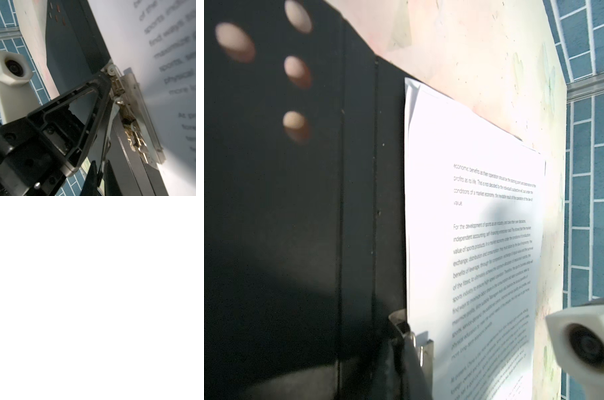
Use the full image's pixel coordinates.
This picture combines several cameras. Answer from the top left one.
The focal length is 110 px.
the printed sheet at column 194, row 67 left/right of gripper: right
